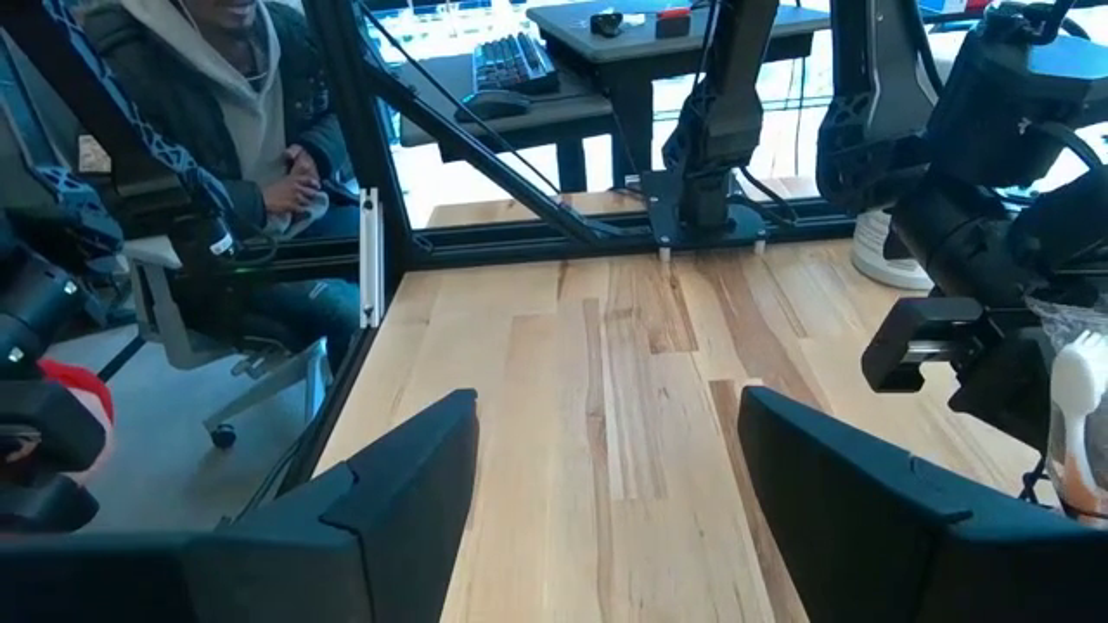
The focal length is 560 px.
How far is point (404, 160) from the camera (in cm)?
63.6
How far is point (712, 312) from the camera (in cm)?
54.6
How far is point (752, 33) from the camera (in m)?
0.49
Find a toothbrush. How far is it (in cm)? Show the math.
Pixel: (1079, 372)
Edge pixels: (1079, 336), (1079, 509)
Apparent span = 509 − 336 = 173 px
Real span ≈ 7.4 cm
Depth = focal length × real span / apparent span = 560 × 7.4 / 173 = 24.0 cm
